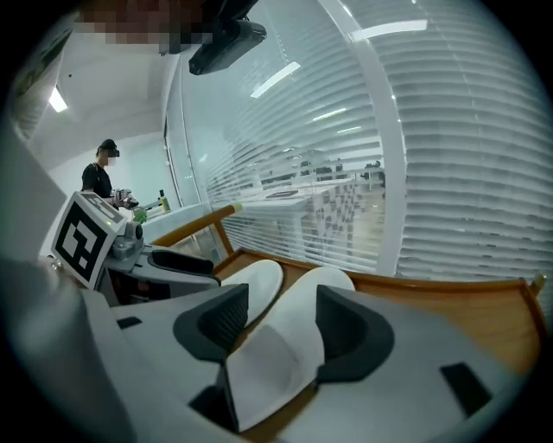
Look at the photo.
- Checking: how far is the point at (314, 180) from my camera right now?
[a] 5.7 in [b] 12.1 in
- b
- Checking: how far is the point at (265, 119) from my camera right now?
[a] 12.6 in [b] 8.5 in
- a
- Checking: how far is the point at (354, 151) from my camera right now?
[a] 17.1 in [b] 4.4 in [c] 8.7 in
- c
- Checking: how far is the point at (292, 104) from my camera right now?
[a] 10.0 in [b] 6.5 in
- a
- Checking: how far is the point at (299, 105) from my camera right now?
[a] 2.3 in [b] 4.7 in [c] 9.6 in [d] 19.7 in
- c
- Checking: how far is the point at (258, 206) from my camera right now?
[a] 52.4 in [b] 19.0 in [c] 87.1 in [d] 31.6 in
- b
